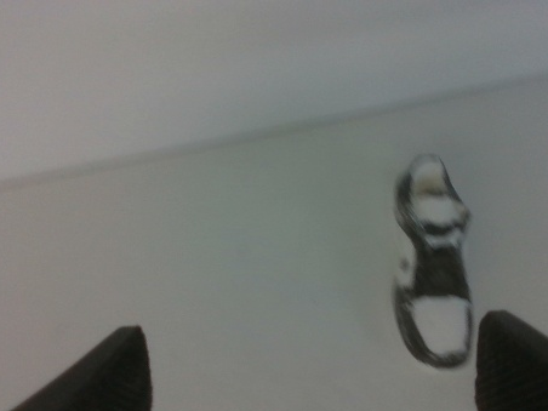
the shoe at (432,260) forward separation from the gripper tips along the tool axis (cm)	24
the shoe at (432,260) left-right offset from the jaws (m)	right: 0.09
